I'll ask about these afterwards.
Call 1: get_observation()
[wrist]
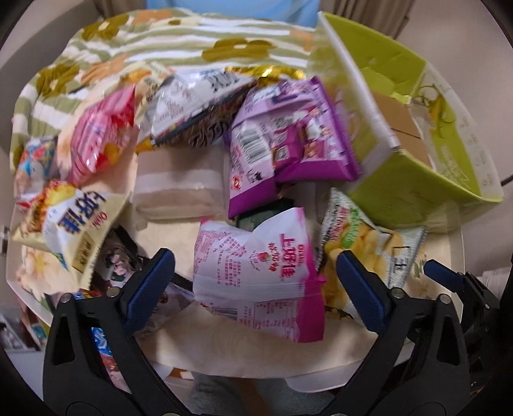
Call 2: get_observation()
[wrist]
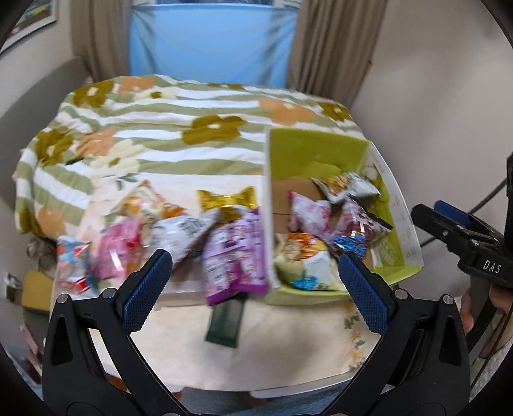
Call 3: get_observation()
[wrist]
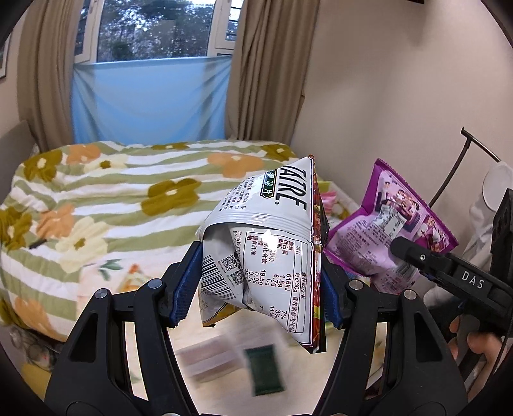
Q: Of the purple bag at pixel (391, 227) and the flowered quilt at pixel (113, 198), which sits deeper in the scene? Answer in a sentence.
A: Given the purple bag at pixel (391, 227) and the flowered quilt at pixel (113, 198), the farther one from the lens is the flowered quilt.
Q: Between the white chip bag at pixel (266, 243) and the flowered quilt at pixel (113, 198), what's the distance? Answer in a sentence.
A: Between the white chip bag at pixel (266, 243) and the flowered quilt at pixel (113, 198), the distance is 917 mm.
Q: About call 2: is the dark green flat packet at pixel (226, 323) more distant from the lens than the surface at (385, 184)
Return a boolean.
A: false
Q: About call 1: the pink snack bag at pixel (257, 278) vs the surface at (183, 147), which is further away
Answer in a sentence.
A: For the pink snack bag at pixel (257, 278) versus the surface at (183, 147), the deeper object is the surface at (183, 147).
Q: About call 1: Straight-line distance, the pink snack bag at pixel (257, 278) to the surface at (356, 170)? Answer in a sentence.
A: Measured point to point, the pink snack bag at pixel (257, 278) and the surface at (356, 170) are 91 mm apart.
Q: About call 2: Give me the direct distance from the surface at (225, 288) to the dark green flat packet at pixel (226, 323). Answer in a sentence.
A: The vector from the surface at (225, 288) to the dark green flat packet at pixel (226, 323) has a length of 69 mm.
